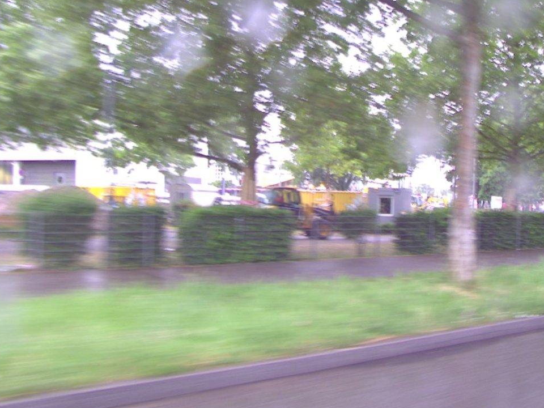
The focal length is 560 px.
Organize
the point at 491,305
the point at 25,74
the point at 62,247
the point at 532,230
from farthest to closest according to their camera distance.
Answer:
the point at 532,230 → the point at 25,74 → the point at 62,247 → the point at 491,305

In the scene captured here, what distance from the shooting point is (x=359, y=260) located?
53.9 ft

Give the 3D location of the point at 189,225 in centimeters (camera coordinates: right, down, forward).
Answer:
(-214, 55, 1518)

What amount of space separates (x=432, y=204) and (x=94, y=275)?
11764 mm

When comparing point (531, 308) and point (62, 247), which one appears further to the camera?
point (62, 247)

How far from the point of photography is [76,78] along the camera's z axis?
52.4 ft

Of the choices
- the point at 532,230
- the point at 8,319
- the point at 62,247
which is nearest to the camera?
the point at 8,319

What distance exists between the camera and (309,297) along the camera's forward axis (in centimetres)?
867

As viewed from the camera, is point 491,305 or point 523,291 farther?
point 523,291

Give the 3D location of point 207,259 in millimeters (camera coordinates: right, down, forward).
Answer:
(-1690, 1431, 15224)

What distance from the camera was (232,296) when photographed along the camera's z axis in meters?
9.63

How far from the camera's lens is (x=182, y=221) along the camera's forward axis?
15100 millimetres

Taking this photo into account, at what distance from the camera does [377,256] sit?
17.8 metres

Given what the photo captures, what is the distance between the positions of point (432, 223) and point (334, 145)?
62.0ft

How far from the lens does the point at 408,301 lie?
8.04 meters

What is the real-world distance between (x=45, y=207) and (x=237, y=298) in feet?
21.8

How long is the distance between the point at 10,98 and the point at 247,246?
8.41 meters

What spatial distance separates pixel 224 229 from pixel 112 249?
9.50ft

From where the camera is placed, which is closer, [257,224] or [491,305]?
[491,305]

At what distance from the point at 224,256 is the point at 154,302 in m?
7.63

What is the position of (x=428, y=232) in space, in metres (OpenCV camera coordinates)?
(5.60, 0.98, 19.56)

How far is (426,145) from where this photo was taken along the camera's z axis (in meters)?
23.1

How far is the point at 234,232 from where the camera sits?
15598 mm
